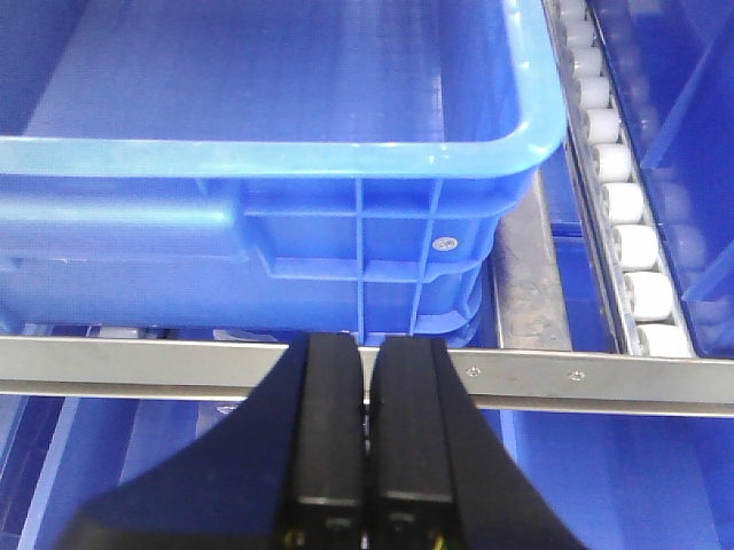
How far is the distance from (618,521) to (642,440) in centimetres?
13.2

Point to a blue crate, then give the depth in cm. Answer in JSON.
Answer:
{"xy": [264, 218], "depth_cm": 22.3}

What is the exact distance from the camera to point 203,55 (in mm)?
434

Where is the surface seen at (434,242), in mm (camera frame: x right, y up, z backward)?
(34, 3, -235)

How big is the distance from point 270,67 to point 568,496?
2.451ft

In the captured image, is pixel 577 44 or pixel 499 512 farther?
pixel 577 44

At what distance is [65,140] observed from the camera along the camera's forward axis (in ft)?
0.619

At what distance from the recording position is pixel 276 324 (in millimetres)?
315

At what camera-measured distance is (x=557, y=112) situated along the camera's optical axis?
0.191m

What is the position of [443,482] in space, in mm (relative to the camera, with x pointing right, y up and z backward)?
(12, -32, -78)

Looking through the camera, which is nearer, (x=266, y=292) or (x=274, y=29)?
(x=266, y=292)

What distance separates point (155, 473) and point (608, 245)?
1.167 feet

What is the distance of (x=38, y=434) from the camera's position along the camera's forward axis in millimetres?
715

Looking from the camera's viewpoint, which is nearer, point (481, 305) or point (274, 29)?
point (481, 305)

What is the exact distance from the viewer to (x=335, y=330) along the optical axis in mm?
316

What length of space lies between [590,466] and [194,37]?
80.2 cm

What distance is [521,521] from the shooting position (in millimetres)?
70

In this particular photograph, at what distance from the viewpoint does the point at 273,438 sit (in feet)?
0.271
